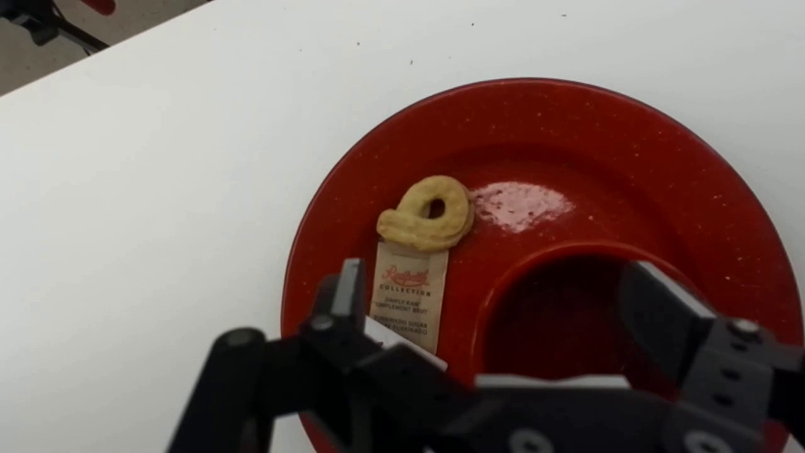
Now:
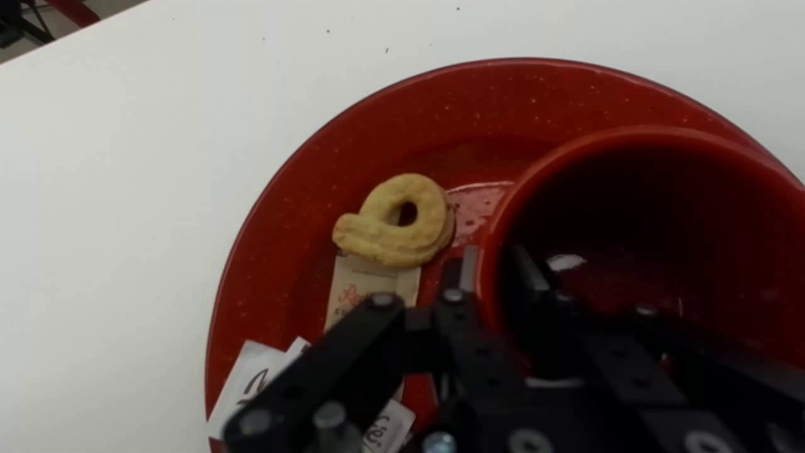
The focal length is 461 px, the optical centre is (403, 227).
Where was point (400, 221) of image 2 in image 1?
[430, 214]
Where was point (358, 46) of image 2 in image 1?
[386, 58]
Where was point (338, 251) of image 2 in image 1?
[380, 238]
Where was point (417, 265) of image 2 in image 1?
[446, 249]
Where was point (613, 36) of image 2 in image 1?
[605, 51]
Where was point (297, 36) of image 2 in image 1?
[331, 47]
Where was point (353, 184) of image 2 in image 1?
[391, 184]
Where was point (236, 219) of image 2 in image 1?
[289, 211]
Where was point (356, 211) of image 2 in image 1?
[394, 207]
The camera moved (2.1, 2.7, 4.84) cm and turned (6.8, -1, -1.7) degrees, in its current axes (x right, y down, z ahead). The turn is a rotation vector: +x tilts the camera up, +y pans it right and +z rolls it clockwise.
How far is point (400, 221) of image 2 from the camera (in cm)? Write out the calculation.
Same point in image 1: (430, 214)
Lens distortion: small
With the camera's turn undone = (430, 214) rotated by (-6.8, 1, 1.7) degrees = (438, 270)
Parallax in y = 270 − 221 = 49 px
Pixels from centre = 270 − 227 = 43 px
Depth = (focal length × move down − pixels from centre × move ahead) / parallax = (461 × 2.7 − 43 × 4.84) / 49 = (1244.7 − 208.12) / 49 = 1036.58 / 49 = 21.2 cm
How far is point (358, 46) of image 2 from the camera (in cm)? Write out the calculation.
Same point in image 1: (386, 58)
Lens distortion: small
With the camera's turn undone = (386, 58) rotated by (-6.8, 1, 1.7) degrees = (399, 118)
Parallax in y = 118 − 46 = 72 px
Pixels from centre = 118 − 227 = -109 px
Depth = (focal length × move down − pixels from centre × move ahead) / parallax = (461 × 2.7 − (-109) × 4.84) / 72 = (1244.7 − (-527.56)) / 72 = 1772.26 / 72 = 24.6 cm
